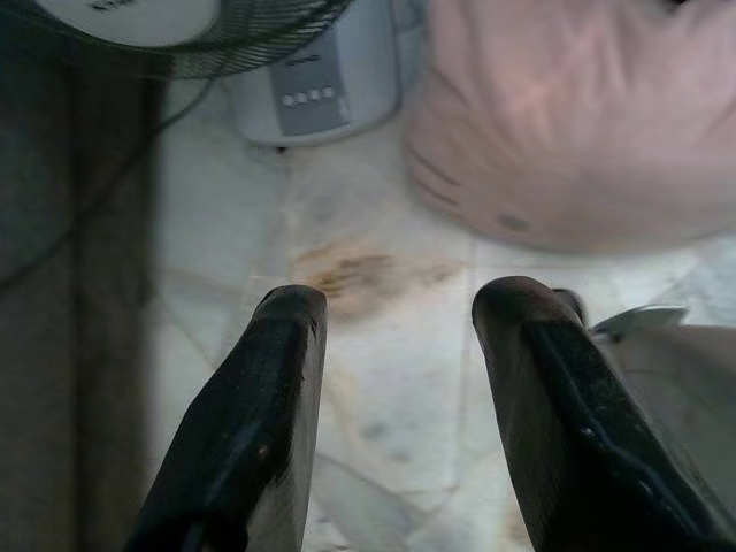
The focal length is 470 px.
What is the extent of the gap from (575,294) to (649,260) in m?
0.10

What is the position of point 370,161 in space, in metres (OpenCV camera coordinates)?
(-0.001, -0.153, 0.629)

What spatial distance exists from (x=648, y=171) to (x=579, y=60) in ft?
0.34

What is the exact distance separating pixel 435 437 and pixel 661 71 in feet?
1.61

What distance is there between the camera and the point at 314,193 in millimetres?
642

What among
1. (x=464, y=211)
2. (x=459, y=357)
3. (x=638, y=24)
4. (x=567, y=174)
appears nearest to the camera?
(x=638, y=24)

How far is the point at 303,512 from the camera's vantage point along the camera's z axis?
0.07 m

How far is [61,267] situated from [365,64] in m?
0.42

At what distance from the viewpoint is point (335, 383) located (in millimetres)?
647

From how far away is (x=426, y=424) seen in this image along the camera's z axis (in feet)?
2.06

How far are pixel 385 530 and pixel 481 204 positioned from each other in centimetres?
46.8

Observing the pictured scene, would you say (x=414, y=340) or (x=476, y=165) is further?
(x=414, y=340)

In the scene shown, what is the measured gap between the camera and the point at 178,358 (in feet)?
2.30

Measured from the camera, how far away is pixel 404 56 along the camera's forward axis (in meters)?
0.62

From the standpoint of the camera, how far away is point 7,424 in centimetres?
41.8

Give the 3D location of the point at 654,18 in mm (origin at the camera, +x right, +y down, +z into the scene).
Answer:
(181, -164, 296)

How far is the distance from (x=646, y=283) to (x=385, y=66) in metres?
0.43

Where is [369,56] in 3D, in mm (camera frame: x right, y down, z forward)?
(-2, -275, 586)

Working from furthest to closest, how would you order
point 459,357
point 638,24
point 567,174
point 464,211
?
point 459,357 → point 464,211 → point 567,174 → point 638,24

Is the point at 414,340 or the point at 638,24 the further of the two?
the point at 414,340

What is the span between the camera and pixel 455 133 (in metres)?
0.38

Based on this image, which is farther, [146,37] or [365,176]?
[365,176]

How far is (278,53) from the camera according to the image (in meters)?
0.39
